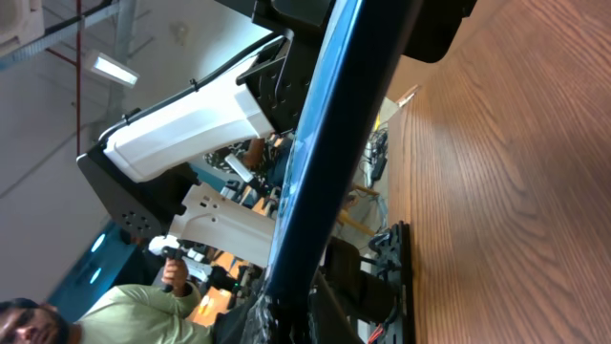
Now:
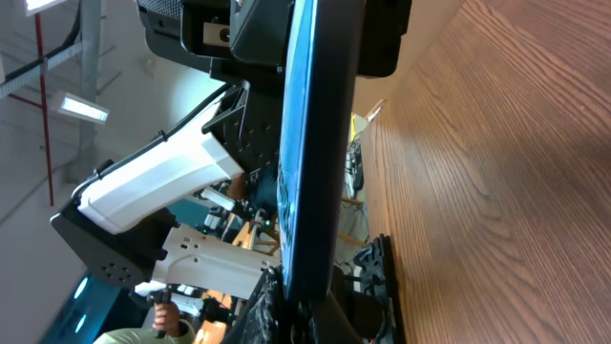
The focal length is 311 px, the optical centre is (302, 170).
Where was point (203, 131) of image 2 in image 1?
[238, 82]
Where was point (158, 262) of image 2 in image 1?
[176, 216]
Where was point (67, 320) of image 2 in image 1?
[83, 271]
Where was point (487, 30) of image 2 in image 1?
[547, 16]
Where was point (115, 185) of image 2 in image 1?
[142, 132]
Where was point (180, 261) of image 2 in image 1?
[198, 219]
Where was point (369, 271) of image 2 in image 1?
[385, 256]
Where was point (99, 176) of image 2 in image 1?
[127, 121]
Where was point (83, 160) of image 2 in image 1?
[110, 121]
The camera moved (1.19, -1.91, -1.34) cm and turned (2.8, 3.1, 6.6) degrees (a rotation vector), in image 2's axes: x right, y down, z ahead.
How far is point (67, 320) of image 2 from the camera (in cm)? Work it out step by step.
Match in image 1: (83, 271)
Lens distortion: small
With the camera's turn undone = (83, 271) rotated by (-2.8, -3.1, -6.6) degrees = (67, 320)
Parallax in x = 67 - 67 = 0 px, too small to triangulate
Estimated depth ~ 415.8 cm
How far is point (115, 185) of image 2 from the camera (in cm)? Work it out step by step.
Match in image 1: (142, 132)
Lens distortion: small
With the camera's turn undone = (142, 132) rotated by (-2.8, -3.1, -6.6) degrees = (118, 166)
Parallax in y = 166 - 185 = -19 px
Pixels from centre = 166 - 170 = -4 px
Depth = (focal length * move down - pixels from centre * move ahead) / parallax = (311 * (-1.91) - (-4) * (-1.34)) / (-19) = (-594.01 - 5.36) / (-19) = -599.37 / (-19) = 31.5 cm
